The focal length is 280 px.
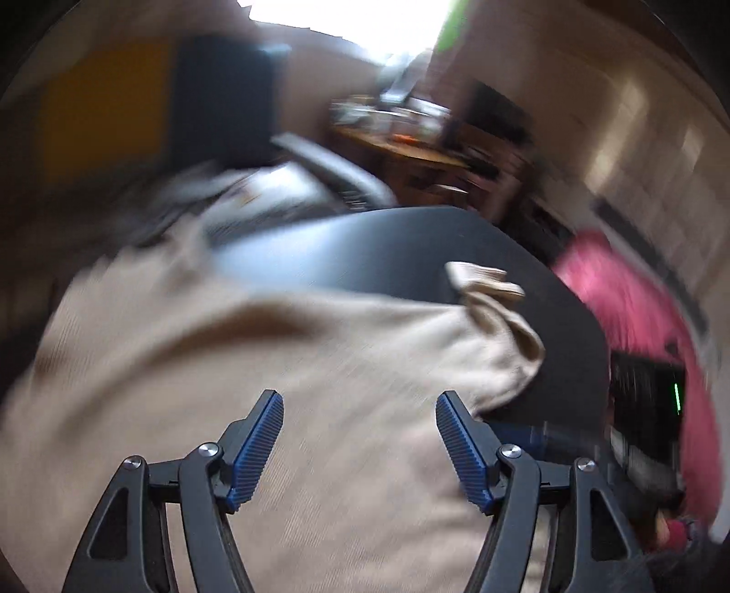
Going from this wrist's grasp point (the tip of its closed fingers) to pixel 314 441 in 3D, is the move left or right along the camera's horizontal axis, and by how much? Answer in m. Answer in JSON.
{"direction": "left", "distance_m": 0.033}

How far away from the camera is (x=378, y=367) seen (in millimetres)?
250

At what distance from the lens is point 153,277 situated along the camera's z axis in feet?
0.778

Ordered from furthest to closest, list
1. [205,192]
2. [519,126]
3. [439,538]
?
1. [519,126]
2. [205,192]
3. [439,538]

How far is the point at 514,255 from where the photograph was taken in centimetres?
57.5

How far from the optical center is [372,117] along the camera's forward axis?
0.999m

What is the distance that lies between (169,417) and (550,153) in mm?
3233

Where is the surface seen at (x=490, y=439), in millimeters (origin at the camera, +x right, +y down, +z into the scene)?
(45, 41, 82)

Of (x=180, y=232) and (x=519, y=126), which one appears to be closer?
(x=180, y=232)

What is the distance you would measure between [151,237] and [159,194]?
0.147m

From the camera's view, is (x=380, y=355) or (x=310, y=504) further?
(x=380, y=355)

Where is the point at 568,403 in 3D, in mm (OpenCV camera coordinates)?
(290, 119, 297)

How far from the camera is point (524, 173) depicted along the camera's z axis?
2.012 m

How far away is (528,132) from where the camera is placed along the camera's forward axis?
177.3 centimetres

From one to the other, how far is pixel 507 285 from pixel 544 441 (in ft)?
0.834

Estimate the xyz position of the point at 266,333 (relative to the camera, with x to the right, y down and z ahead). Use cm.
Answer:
(-8.2, 1.4, 23.7)

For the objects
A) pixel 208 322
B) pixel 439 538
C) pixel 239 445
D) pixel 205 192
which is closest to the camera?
pixel 239 445

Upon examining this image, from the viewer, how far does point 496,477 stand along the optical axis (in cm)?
6.5

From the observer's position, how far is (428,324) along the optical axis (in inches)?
12.22

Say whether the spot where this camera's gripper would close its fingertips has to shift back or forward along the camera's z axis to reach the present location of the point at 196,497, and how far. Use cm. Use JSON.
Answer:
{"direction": "back", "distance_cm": 7.8}

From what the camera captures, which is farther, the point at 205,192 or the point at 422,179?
the point at 422,179

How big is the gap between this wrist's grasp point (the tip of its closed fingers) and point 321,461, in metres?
0.088

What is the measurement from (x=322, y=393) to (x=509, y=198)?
2.600 meters

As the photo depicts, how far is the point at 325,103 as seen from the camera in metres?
1.004

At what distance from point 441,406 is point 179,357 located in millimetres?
200

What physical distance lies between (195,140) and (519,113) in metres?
2.774

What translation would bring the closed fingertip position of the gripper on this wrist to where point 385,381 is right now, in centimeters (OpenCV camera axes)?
(2.3, 2.1, 11.2)
